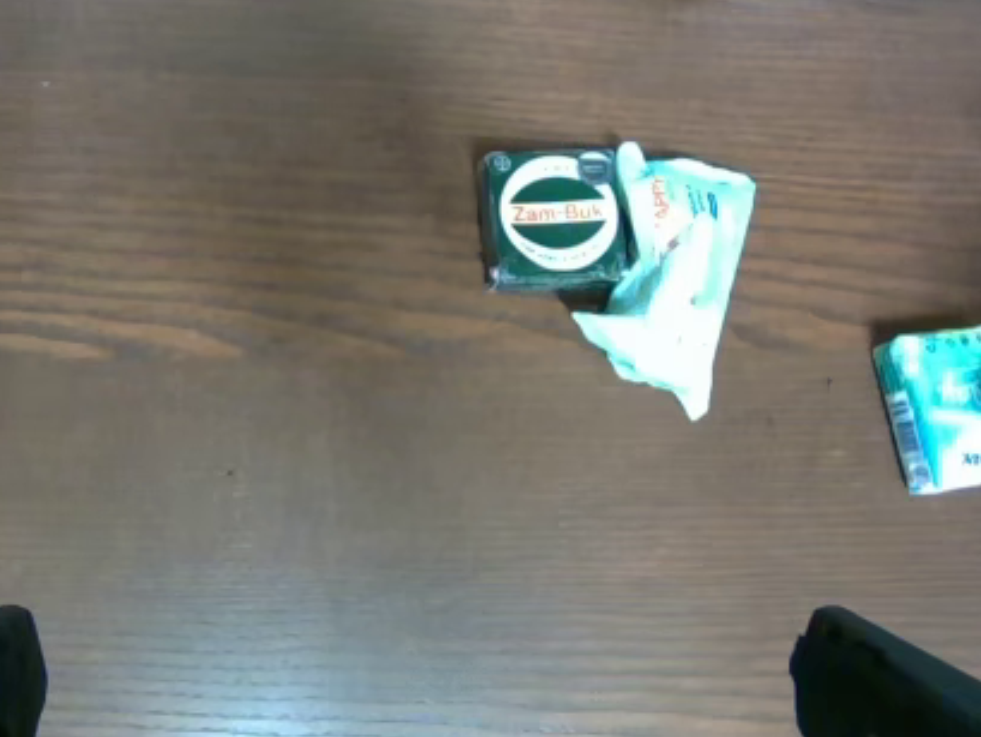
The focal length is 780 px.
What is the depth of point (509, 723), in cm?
34.9
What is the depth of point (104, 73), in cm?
37.9
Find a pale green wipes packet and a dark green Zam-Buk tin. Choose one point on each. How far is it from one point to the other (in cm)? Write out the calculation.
Pale green wipes packet: pixel (946, 378), depth ≈ 37.1 cm
Dark green Zam-Buk tin: pixel (552, 219), depth ≈ 36.1 cm
Difference across the image ≈ 20.5 cm
Depth difference = 37.1 - 36.1 = 1.0 cm
Total distance = √(difference across the image² + depth difference²) = √(20.5² + 1.0²) = 20.5 cm
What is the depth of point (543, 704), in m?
0.352
